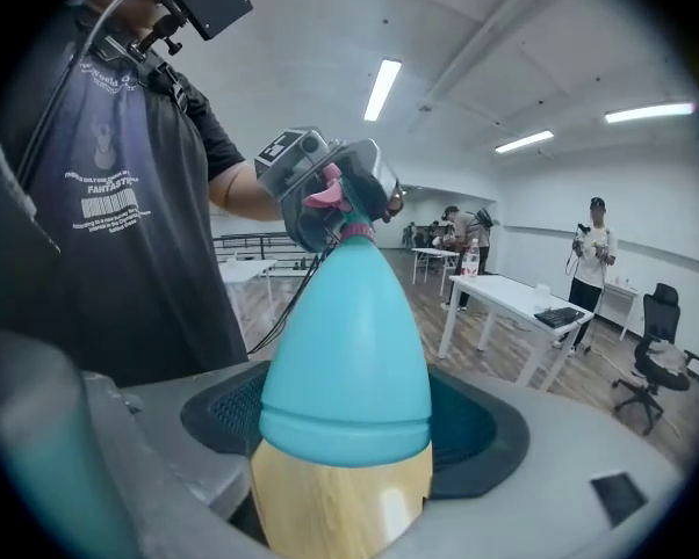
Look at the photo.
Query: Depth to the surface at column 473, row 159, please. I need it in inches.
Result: 173.0
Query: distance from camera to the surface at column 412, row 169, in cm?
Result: 453.8
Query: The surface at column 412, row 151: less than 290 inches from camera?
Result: Yes.
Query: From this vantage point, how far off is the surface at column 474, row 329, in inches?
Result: 95.5
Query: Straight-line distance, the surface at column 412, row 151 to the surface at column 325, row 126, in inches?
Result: 100.4
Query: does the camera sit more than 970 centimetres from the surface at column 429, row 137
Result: No.
